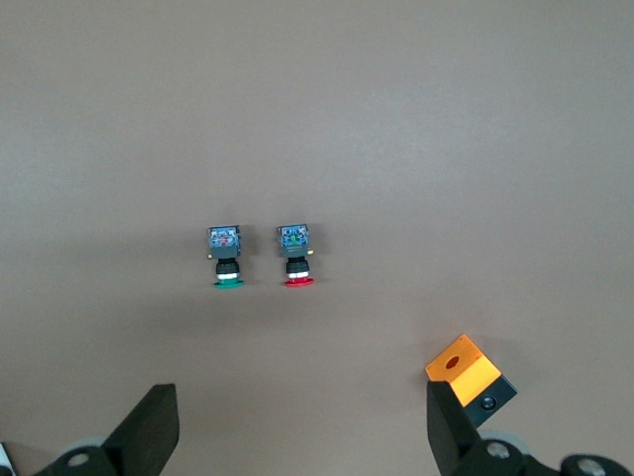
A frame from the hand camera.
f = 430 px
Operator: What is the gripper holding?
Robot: Nothing
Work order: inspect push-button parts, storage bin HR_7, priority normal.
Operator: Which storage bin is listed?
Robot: HR_7
Operator: Tell me the distance from the viewpoint to pixel (77, 256).
Robot: about 0.565 metres
Operator: farther from camera: pixel (437, 325) than pixel (486, 448)? True or false?
Robot: true
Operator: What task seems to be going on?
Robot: The robot seems to be getting ready to pick up small parts from a flat surface.
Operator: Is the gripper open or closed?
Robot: Open
Operator: distance camera the green-capped button @ (226, 257)
Robot: about 0.530 metres
